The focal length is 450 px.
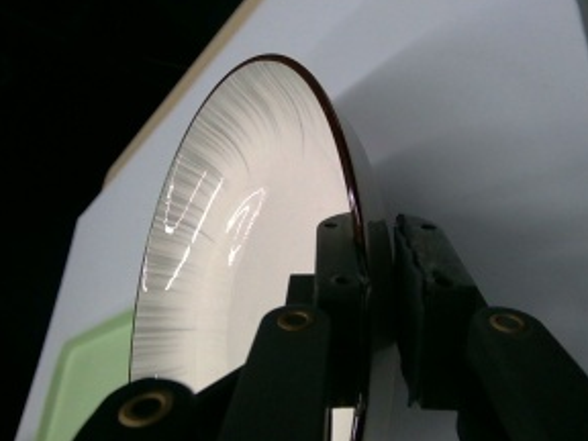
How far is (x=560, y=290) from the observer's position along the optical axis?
4.41 inches

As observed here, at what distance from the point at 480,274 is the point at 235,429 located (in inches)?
4.12

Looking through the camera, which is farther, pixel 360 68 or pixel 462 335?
pixel 360 68

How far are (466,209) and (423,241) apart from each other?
6.5cm

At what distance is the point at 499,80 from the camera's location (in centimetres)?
14.4

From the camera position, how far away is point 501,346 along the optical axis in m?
0.058

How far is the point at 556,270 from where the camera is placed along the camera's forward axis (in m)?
0.114

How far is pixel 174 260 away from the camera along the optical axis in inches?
8.44

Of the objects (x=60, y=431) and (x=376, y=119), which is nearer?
(x=376, y=119)

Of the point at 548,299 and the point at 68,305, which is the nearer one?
the point at 548,299

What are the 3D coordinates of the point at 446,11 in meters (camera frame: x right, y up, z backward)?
(0.061, 0.084, -0.172)

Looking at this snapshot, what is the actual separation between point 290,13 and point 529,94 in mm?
199

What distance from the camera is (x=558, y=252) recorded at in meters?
0.115

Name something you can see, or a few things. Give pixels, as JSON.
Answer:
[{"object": "plate", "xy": [235, 205]}]

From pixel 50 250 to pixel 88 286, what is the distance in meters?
0.644

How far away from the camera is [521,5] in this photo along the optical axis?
5.65 inches

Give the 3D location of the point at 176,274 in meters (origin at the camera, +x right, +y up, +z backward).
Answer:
(-0.054, -0.025, -0.213)

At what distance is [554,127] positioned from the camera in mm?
124
